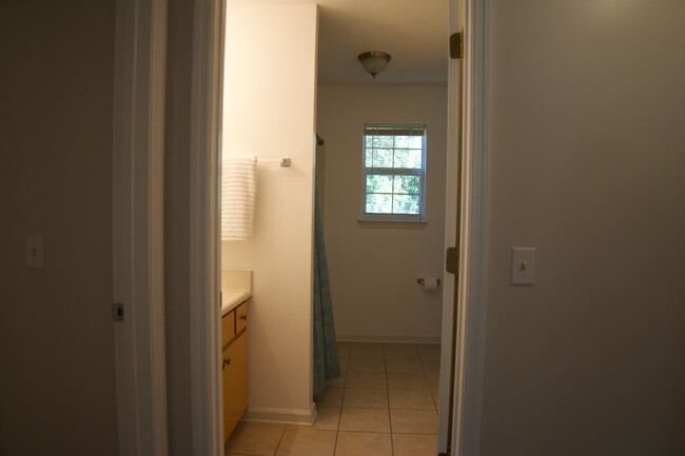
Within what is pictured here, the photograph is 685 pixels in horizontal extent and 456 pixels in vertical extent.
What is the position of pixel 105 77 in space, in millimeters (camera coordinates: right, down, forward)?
(-678, -432, 1011)

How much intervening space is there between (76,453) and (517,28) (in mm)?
1817

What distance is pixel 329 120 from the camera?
135 inches

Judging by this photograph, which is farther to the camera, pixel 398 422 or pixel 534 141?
pixel 398 422

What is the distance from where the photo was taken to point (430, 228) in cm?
343

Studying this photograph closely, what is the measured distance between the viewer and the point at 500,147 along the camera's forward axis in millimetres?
1028

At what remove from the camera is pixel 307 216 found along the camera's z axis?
2021mm

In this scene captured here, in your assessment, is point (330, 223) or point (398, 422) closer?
point (398, 422)

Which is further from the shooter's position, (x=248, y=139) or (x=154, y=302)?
(x=248, y=139)

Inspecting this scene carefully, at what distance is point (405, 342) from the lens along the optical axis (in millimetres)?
3494

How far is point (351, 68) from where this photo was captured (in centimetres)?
300

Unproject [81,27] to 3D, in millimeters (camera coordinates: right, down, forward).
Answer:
(-755, -580, 1021)

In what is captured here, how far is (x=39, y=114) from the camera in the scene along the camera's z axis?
3.39 ft

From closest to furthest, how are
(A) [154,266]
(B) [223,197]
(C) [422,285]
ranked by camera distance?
1. (A) [154,266]
2. (B) [223,197]
3. (C) [422,285]

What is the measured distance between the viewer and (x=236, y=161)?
1.91 m

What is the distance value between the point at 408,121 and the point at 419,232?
1.07 m

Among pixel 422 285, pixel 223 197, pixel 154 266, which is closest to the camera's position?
pixel 154 266

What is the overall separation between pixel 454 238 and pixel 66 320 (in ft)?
4.00

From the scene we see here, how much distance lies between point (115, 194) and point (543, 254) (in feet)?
4.07

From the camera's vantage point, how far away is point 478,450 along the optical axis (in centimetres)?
107

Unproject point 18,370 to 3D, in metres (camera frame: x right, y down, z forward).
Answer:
(-0.99, 0.43, 1.07)

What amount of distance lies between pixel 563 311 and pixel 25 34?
1.78m

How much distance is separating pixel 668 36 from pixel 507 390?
1.11 metres
